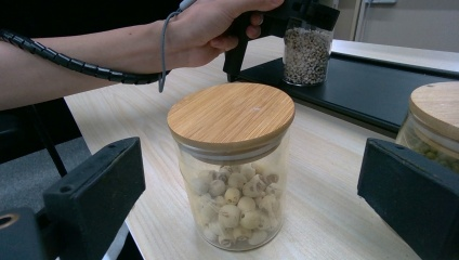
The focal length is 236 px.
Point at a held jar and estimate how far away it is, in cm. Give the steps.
Pixel: (308, 50)
Edges: (284, 55), (328, 57)
Apparent size = sqrt((328 - 284)^2 + (57 - 55)^2) = 44 px
True size ≈ 6.3 cm
Depth = focal length * true size / apparent size = 236 * 6.3 / 44 = 33.8 cm
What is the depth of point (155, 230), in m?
0.172
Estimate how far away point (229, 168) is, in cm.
11.3
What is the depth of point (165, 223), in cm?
17.6
